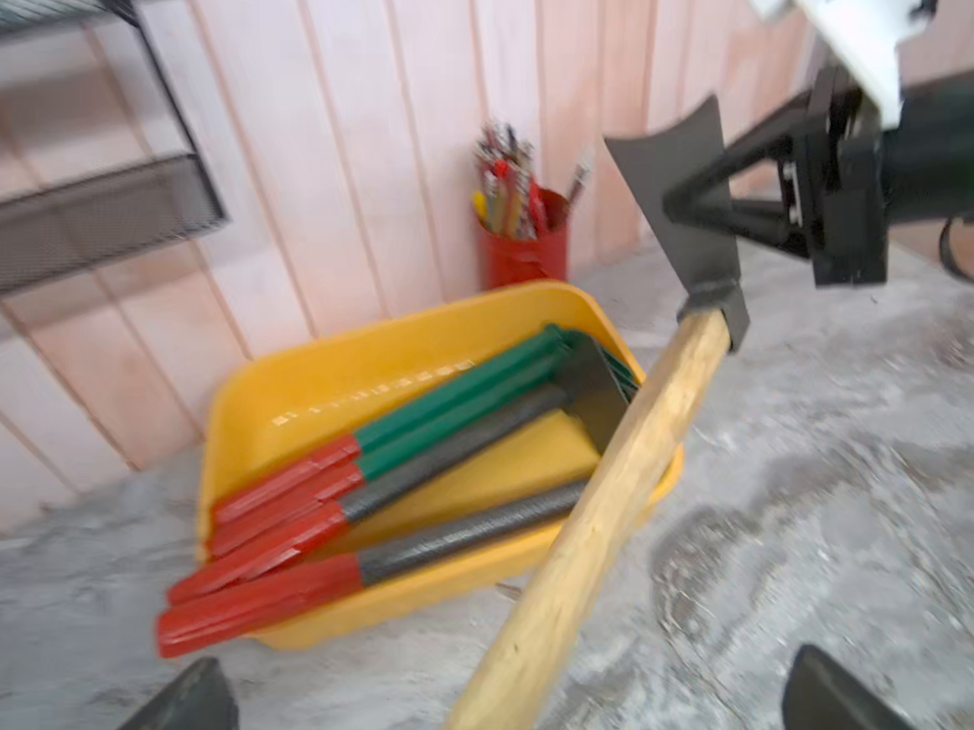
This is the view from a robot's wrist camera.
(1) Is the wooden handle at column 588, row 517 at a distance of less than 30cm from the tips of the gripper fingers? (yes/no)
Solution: Yes.
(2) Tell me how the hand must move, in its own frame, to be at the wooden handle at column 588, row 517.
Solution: Right 3.3cm / down 7.2cm / forward 11.4cm.
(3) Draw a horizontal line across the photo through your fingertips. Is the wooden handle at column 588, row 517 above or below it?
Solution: Above.
